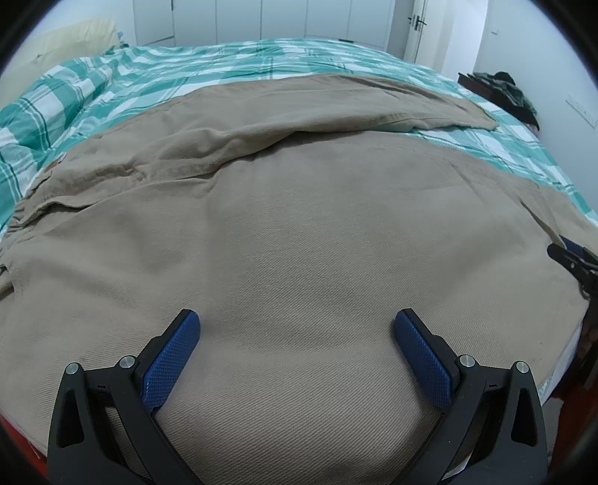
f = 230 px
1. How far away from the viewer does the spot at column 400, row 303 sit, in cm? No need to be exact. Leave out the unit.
11
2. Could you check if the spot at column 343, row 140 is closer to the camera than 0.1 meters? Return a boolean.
false
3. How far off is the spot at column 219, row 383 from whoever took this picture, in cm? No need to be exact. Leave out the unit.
8
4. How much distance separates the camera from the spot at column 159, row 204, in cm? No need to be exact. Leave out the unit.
13
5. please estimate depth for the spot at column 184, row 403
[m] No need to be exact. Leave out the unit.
0.07
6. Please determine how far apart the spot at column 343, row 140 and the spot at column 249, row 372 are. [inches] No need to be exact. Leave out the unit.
7
